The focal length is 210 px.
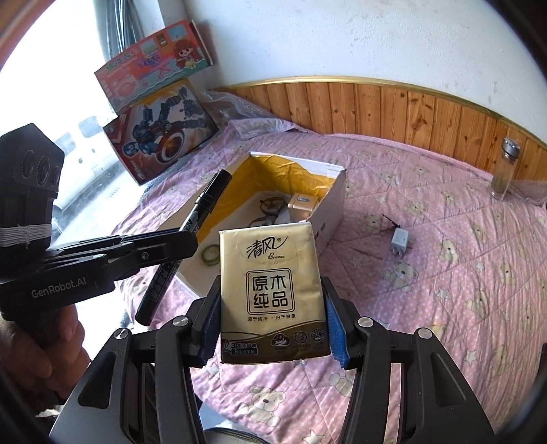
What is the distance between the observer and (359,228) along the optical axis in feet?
1.290

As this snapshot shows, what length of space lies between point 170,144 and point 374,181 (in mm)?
788

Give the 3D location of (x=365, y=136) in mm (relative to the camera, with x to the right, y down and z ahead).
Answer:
(336, -315, 641)

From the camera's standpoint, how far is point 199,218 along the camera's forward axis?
14.3 cm

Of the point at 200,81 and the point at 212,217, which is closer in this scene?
the point at 212,217

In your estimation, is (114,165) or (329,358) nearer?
(329,358)

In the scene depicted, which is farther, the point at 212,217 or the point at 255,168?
the point at 255,168

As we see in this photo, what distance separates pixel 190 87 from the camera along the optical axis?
2.495ft

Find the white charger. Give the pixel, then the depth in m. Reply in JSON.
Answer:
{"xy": [399, 241], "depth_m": 0.329}

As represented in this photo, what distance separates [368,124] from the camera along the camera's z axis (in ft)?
2.006

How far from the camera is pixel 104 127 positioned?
1.914 ft

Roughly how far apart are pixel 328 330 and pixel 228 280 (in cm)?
5.5

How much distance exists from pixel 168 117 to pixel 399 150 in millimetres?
907

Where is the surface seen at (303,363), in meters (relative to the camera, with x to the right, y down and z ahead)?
(0.046, 0.191, 0.246)

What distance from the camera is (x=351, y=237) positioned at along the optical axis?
0.384 meters

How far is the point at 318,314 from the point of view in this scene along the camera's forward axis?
92mm

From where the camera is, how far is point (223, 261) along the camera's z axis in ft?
0.356

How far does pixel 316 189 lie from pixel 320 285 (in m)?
0.344

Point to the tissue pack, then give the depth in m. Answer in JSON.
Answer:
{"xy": [270, 290], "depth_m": 0.099}
